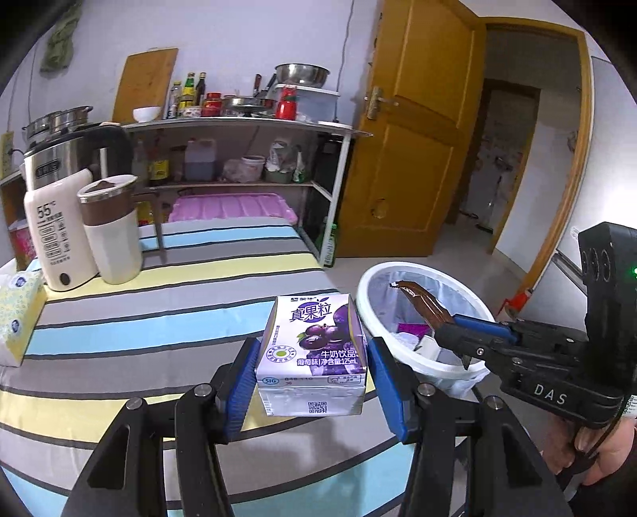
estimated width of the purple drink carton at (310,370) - 4.9 centimeters.
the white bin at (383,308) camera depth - 43.7 centimeters.
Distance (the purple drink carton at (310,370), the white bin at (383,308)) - 35.8 centimeters.
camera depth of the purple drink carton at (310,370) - 10.2 centimeters.
